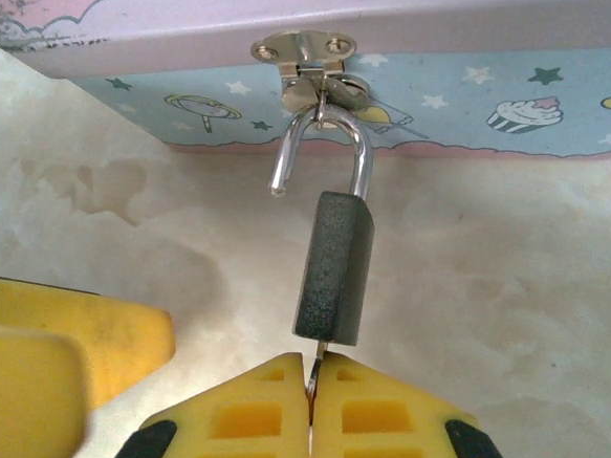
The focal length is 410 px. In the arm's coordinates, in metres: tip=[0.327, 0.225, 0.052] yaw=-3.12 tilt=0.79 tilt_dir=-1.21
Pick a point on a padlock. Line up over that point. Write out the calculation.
Padlock: at (333, 269)
Where the gripper would land: (347, 367)
Error right in the image ≈ 0.010 m (measured in the arm's xy plane; from this camera angle, the point appears left of the landing spot)
Error up in the image ≈ 0.021 m
Image right, in the arm's axes = (cos(yaw), sin(yaw)) = (cos(-3.12), sin(-3.12)) = (-1.000, -0.022)
Image up, in the arm's axes = (-sin(yaw), cos(yaw)) = (0.022, -1.000)
Move = error right × image right + error up × image up = 0.010 × (-1.000, -0.022) + 0.021 × (0.022, -1.000) = (-0.010, -0.021) m
New position = tip + move = (0.327, 0.225) + (-0.010, -0.021) = (0.317, 0.204) m
Distance to move = √((-0.010)² + (-0.021)²) = 0.023 m
Lined up already (within 0.02 m)? 0.023 ≥ 0.02, so no
